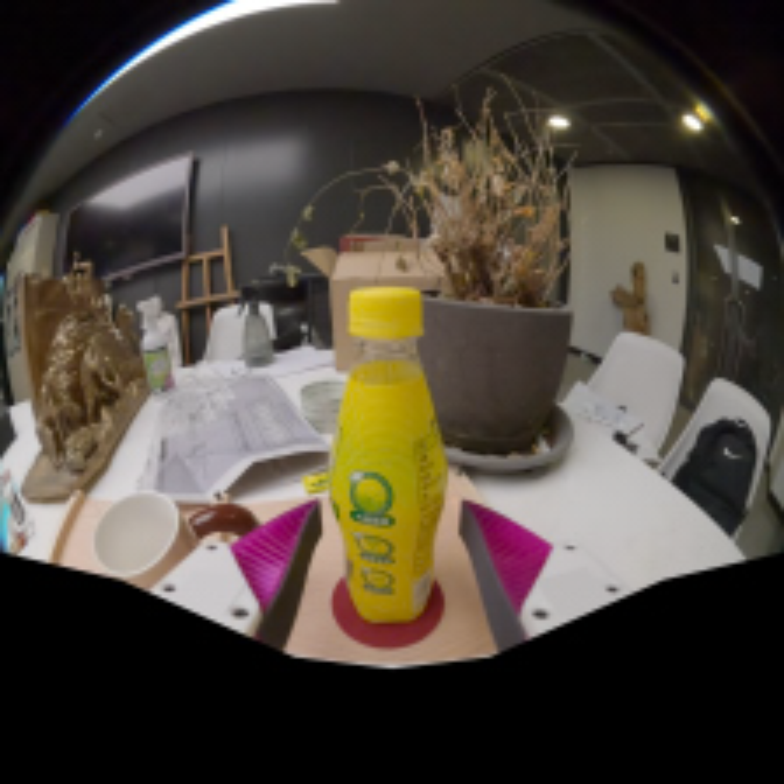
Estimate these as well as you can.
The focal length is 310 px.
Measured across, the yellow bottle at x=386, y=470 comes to 47 millimeters.
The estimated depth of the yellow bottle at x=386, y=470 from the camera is 120 millimeters.
